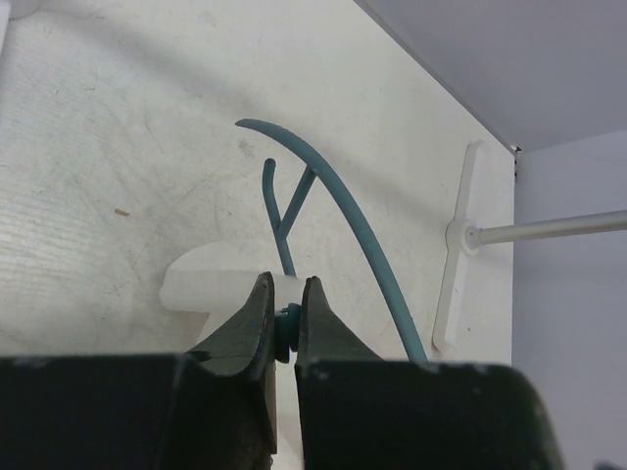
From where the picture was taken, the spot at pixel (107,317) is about 10.7in away.
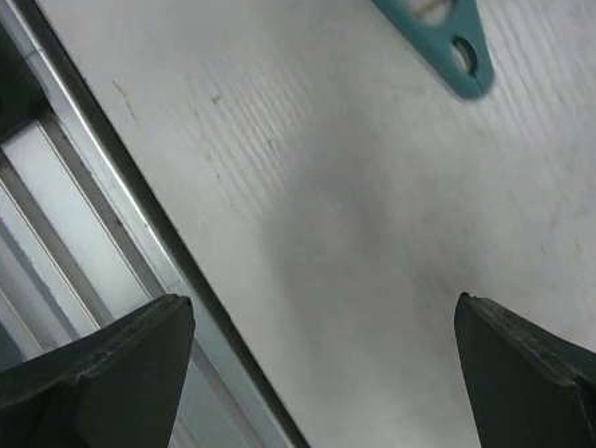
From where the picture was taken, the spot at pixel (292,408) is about 8.8in away.
